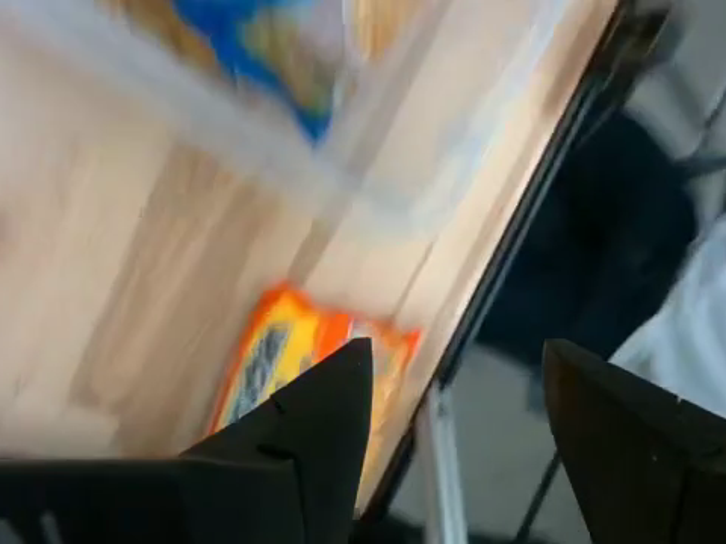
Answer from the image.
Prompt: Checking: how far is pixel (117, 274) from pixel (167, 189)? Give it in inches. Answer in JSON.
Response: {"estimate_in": 2.0}

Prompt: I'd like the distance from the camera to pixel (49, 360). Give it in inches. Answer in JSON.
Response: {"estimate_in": 10.3}

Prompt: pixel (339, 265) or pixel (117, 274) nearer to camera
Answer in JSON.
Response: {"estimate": "pixel (117, 274)"}

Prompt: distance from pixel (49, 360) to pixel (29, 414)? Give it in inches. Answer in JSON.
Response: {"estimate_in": 1.1}

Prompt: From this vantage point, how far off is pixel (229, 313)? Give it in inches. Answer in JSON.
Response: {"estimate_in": 12.2}

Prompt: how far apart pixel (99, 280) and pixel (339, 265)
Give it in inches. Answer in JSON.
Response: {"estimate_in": 5.4}

